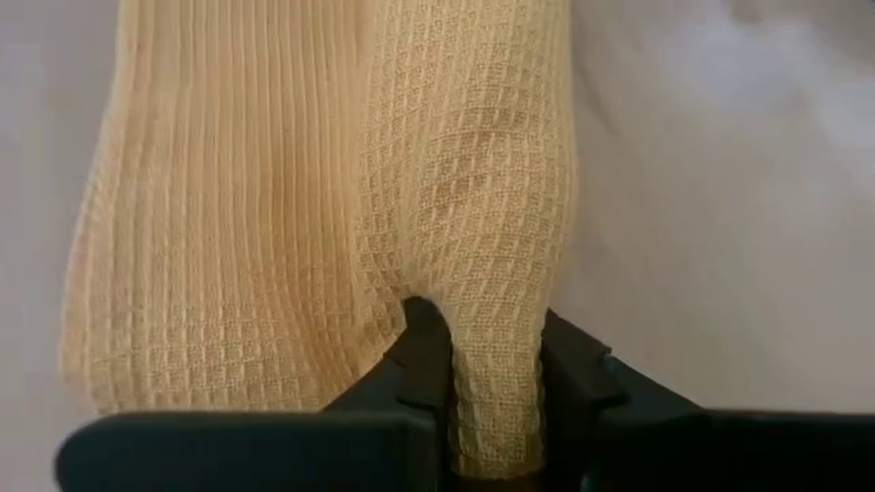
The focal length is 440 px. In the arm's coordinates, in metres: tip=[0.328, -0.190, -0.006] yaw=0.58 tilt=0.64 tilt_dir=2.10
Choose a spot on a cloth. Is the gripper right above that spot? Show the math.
Cloth: pixel (492, 342)
Going straight down, the gripper lands at: (482, 328)
Error right in the picture ≈ -0.002 m
Error up in the picture ≈ -0.006 m
Picture right, in the arm's axes = (cos(yaw), sin(yaw)) = (cos(0.58), sin(0.58)) = (0.836, 0.548)
Picture up, in the arm's axes = (-sin(yaw), cos(yaw)) = (-0.548, 0.836)
Move = error right * picture right + error up * picture up = -0.002 * (0.836, 0.548) + (-0.006) * (-0.548, 0.836) = (0.002, -0.006) m
Target = tip + move = (0.328, -0.190) + (0.002, -0.006) = (0.330, -0.196) m
Distance to move = sqrt(0.002^2 + (-0.006)^2) = 0.006 m
Lined up (within 0.02 m)? 0.006 < 0.02, so yes
